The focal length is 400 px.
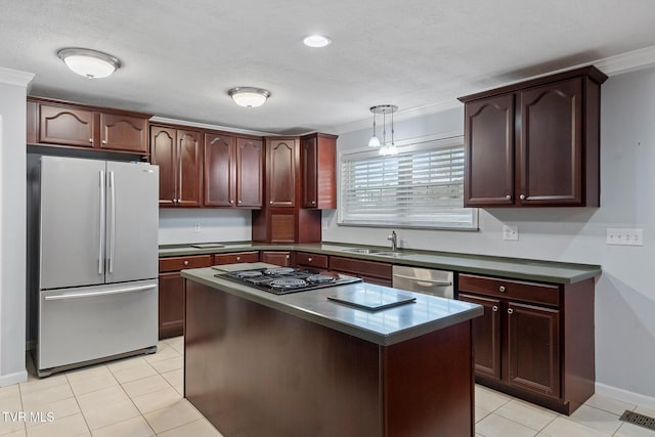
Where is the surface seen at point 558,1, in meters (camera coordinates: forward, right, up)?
(2.01, 1.15, 1.08)

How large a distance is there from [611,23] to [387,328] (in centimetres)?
214

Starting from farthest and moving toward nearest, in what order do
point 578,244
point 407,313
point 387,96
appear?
point 387,96 > point 578,244 > point 407,313

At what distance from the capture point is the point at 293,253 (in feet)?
15.2

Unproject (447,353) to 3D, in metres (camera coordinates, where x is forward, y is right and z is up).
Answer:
(1.68, 0.50, -0.56)

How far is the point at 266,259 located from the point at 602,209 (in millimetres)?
3241

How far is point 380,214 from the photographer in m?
4.54

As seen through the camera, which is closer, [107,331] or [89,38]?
[89,38]

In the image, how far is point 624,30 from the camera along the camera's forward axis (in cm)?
230

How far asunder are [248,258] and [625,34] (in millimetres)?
3748

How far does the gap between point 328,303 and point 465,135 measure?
2108 millimetres

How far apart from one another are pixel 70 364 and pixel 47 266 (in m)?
0.81

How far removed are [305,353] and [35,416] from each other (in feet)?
6.59

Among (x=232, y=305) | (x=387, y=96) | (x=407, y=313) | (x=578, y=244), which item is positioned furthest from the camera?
(x=387, y=96)

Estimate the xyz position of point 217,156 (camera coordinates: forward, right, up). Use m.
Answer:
(4.61, -1.26, 0.71)

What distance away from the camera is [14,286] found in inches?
119

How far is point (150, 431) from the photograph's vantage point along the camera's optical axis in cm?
235

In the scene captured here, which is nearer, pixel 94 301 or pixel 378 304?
pixel 378 304

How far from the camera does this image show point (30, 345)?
145 inches

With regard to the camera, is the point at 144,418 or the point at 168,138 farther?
the point at 168,138

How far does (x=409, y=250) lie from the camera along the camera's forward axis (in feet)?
13.7

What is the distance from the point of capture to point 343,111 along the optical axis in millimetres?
4188

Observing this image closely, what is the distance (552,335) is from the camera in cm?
252
